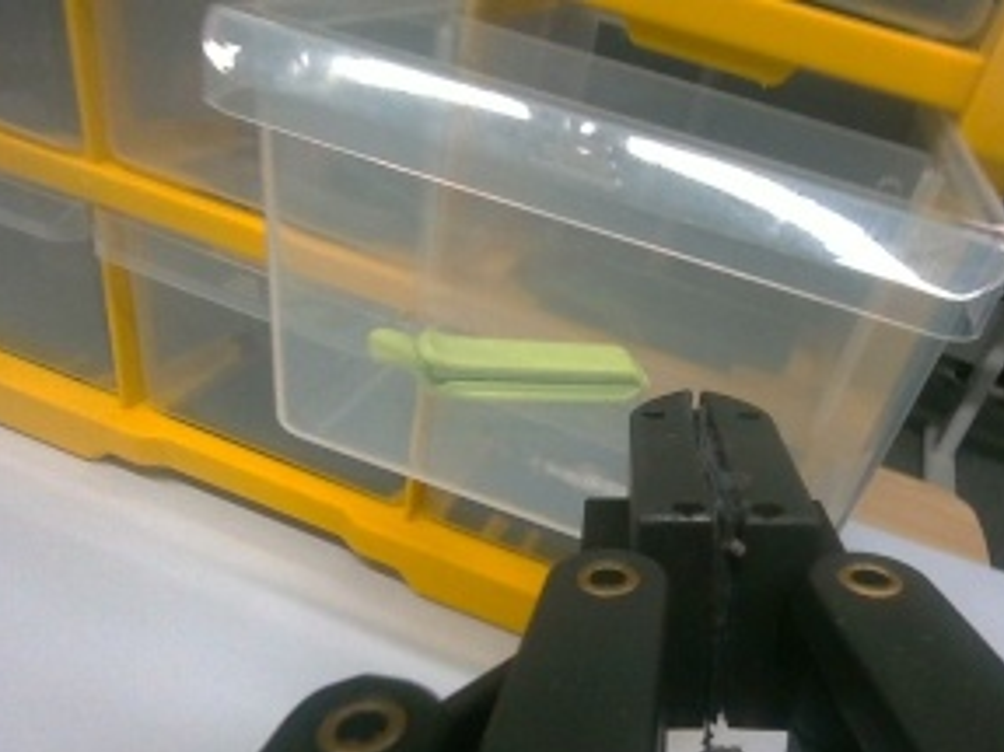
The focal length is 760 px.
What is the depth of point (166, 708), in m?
0.225
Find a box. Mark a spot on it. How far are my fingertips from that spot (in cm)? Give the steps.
Where the fingertips would meet: pixel (678, 463), depth ≈ 11.2 cm
Box: pixel (491, 166), depth ≈ 10.8 cm
Forward = object depth - fingertip depth = 10.8 - 11.2 = -0.4 cm
Right of the fingertips ≈ -2.7 cm
Down from the fingertips ≈ -4.2 cm
Straight-line distance = sqrt(forward^2 + right^2 + down^2) = sqrt((-0.4)^2 + (-2.7)^2 + (-4.2)^2) = 5.0 cm
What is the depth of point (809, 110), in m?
0.186
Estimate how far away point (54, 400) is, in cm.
28.7
